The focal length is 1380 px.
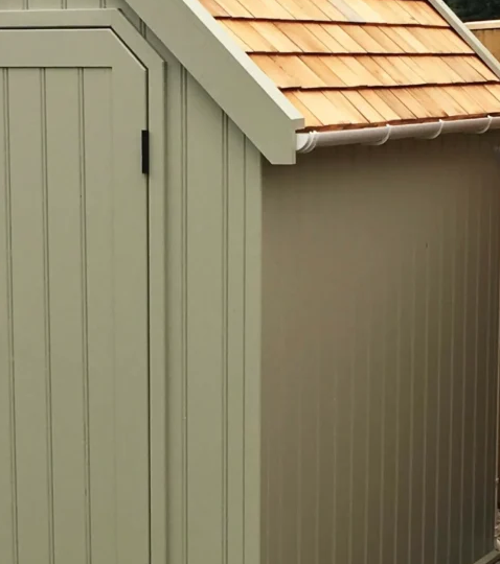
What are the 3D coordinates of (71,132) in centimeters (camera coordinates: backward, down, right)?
(-451, -49, -58)

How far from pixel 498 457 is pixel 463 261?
183 cm

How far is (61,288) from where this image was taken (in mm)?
4610

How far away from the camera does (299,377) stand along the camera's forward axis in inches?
181

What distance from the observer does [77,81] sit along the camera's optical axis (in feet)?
14.7

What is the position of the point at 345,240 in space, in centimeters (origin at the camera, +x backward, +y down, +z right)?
(-483, -14, 33)

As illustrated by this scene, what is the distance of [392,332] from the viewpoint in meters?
5.23

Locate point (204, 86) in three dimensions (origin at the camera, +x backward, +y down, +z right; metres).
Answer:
(-4.23, -0.60, -0.14)

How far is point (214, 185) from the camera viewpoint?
4.34m

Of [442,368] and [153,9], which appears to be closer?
[153,9]

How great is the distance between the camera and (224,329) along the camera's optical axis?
4392 millimetres

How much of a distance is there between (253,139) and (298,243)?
498 mm

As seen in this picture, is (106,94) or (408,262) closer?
(106,94)

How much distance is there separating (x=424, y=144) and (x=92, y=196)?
147 centimetres

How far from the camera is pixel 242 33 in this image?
435cm

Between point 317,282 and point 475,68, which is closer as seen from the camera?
point 317,282

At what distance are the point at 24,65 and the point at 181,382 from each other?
3.84 ft

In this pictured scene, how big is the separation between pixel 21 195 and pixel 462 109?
178 cm

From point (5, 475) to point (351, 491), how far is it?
125cm

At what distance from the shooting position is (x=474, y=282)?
233 inches

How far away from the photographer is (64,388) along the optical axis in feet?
15.3
